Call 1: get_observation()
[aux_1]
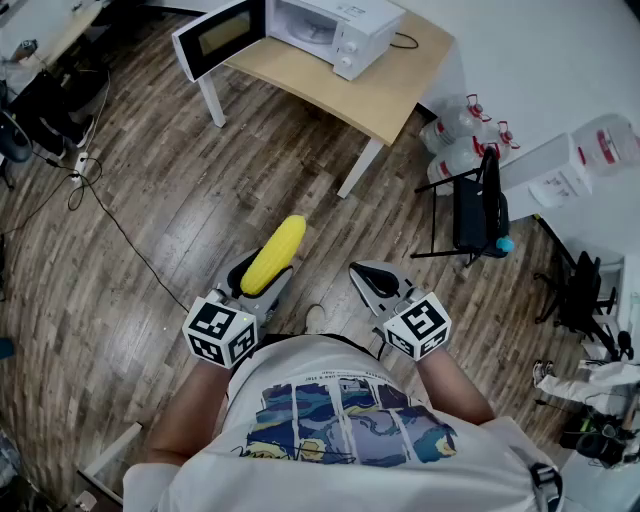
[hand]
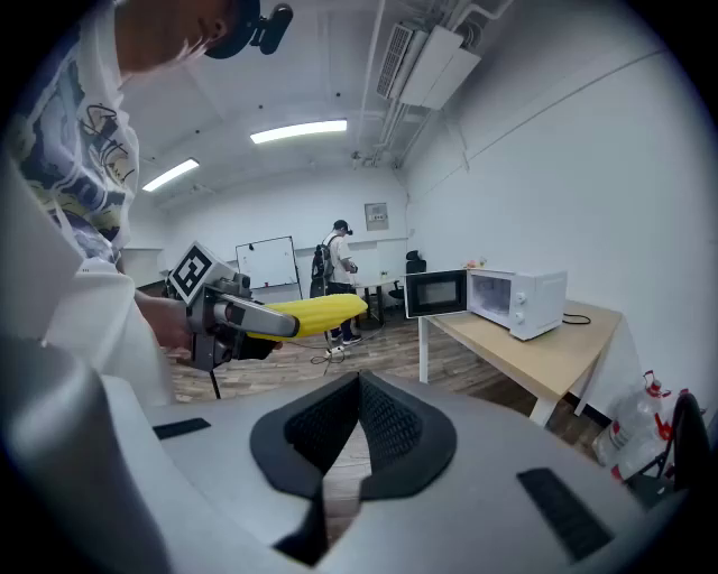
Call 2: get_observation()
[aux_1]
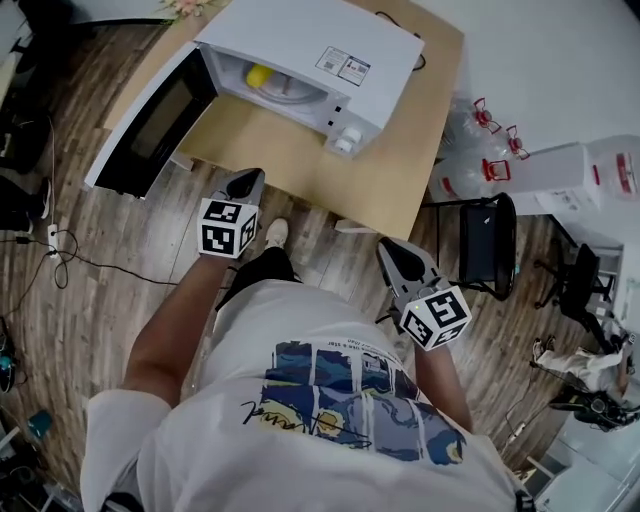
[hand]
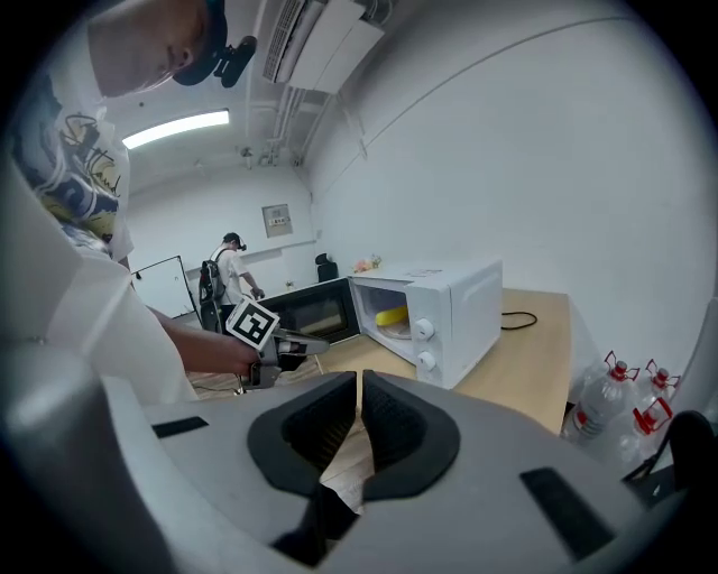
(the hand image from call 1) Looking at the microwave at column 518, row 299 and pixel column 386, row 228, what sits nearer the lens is the microwave at column 518, row 299.
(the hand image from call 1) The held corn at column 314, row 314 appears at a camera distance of 0.20 m.
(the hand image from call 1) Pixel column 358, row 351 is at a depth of 2.03 m.
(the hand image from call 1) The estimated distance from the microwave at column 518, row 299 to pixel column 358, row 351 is 1.81 m.
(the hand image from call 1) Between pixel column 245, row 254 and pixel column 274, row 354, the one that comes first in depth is pixel column 274, row 354.
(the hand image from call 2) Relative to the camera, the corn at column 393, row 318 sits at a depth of 0.60 m.
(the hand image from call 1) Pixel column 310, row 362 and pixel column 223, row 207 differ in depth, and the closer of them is pixel column 310, row 362.
